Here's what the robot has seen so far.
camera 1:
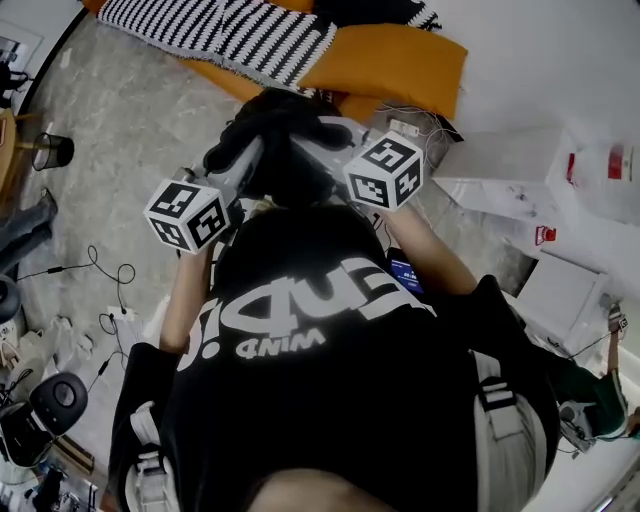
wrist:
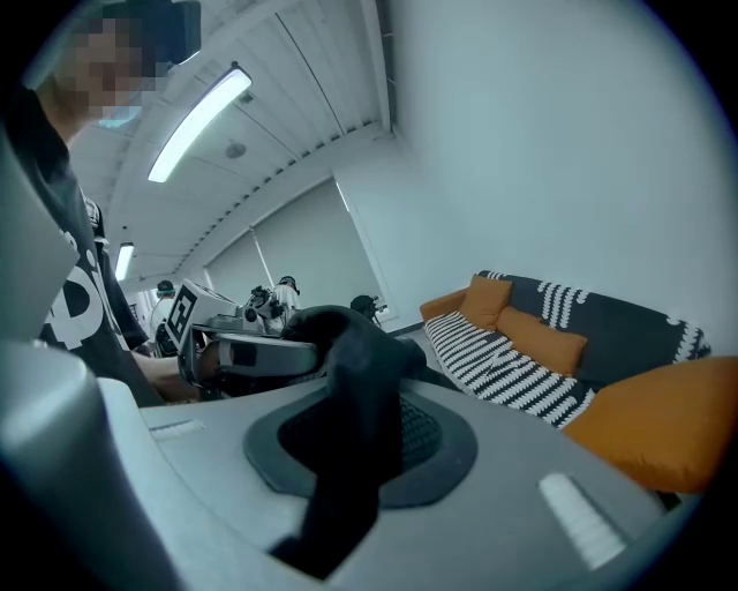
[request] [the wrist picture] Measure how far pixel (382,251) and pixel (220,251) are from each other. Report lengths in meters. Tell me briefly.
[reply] Roughly 3.06 m.
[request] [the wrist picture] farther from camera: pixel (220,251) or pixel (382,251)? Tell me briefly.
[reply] Farther: pixel (220,251)
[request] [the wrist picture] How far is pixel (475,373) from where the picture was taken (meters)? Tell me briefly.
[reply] I'd estimate 0.75 m.
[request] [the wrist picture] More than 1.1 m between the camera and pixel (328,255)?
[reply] Yep.
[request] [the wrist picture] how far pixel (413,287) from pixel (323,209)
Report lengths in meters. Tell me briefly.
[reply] Just about 1.76 m.
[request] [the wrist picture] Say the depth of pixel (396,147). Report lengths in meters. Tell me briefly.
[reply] I'd estimate 1.99 m.
